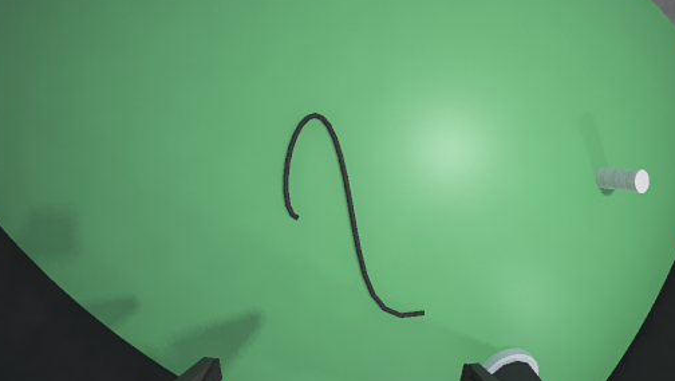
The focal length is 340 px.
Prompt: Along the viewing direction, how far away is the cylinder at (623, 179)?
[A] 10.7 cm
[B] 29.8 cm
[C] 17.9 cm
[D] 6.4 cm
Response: [B] 29.8 cm

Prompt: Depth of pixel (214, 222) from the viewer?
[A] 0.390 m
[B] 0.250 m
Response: [A] 0.390 m

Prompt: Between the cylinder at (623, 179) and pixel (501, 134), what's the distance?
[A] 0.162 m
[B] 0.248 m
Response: [A] 0.162 m

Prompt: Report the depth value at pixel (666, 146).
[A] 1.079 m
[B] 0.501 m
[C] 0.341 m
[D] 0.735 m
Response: [C] 0.341 m

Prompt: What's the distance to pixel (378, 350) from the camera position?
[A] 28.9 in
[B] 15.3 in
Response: [B] 15.3 in

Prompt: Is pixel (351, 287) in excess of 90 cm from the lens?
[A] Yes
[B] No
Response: [B] No

